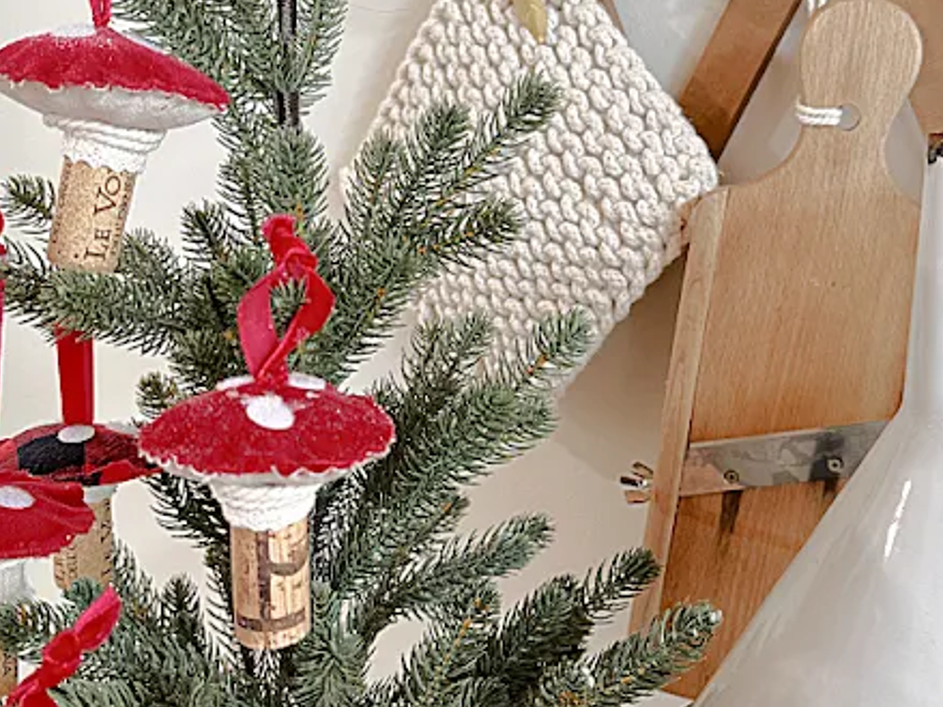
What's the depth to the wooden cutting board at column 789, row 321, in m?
I'd estimate 0.663 meters.
